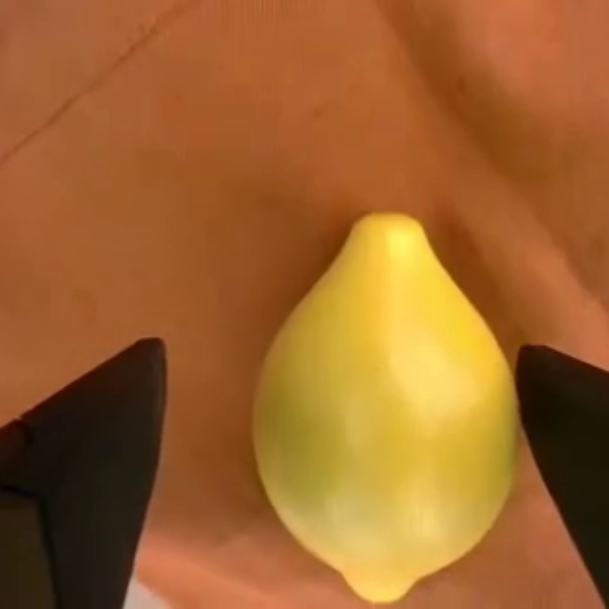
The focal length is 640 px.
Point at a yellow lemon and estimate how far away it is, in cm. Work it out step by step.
Location: (383, 403)
Edges: (303, 301), (469, 551)
Size in pixels = sqrt((469 - 303)^2 + (551 - 301)^2) = 300 px
True size: about 5.0 cm
Distance from the camera = focal length * true size / size in pixels = 640 * 5.0 / 300 = 10.7 cm
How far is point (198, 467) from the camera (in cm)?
13.3
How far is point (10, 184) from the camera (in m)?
0.12
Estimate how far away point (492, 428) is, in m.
0.10
